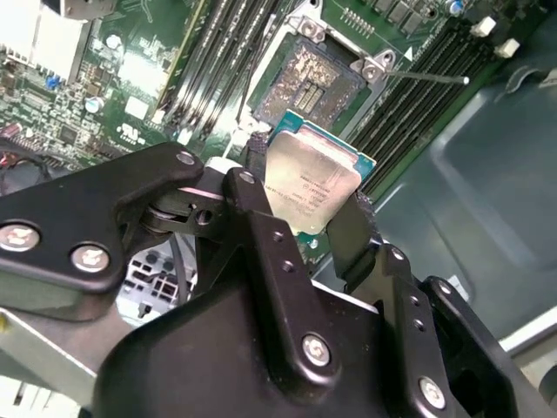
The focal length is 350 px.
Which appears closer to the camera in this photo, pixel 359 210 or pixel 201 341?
pixel 201 341

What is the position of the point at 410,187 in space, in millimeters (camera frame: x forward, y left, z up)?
(243, -94, 14)

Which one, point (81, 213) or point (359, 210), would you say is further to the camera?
point (359, 210)

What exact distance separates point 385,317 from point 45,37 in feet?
0.789

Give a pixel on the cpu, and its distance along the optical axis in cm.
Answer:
(313, 178), 14.6 cm

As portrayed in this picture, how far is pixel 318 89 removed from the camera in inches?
8.76

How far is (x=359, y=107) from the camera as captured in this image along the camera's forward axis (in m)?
0.228

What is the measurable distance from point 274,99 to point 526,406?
0.197 metres

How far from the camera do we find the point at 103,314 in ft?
0.211

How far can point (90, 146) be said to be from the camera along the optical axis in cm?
25.0

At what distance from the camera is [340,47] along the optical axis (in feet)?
0.687

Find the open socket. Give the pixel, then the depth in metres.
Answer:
[306,77], 0.219 metres

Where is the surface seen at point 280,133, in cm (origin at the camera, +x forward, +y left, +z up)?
(13.7, -0.1, 2.9)

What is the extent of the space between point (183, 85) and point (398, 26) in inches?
5.36

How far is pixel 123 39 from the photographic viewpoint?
21.1 cm

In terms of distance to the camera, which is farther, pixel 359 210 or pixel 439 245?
pixel 439 245

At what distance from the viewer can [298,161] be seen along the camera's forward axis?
0.142 m

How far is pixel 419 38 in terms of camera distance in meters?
0.206

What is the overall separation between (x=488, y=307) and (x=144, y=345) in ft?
0.490
